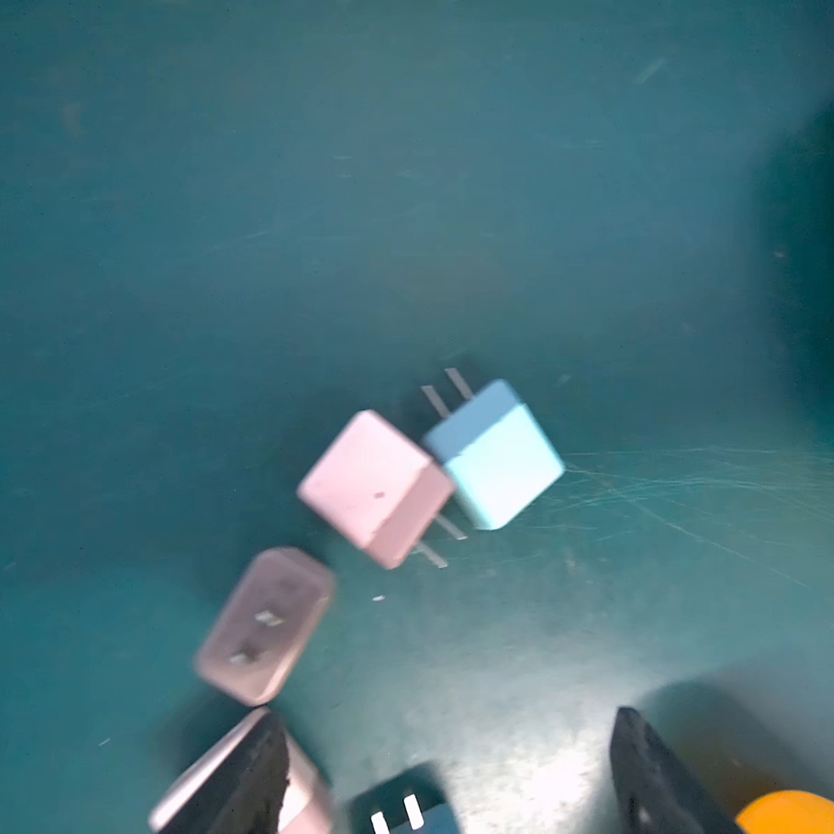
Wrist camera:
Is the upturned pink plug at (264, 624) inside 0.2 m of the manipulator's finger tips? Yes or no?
yes
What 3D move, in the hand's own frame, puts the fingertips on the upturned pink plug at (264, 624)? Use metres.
Move the gripper 0.058 m left, 0.024 m down and 0.043 m forward.
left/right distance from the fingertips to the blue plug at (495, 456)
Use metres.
0.017 m right or so.
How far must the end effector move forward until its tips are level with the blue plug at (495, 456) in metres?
It's 0.096 m.
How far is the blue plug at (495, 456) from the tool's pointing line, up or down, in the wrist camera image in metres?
A correction of 0.002 m up.
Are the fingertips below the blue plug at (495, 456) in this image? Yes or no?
Yes.
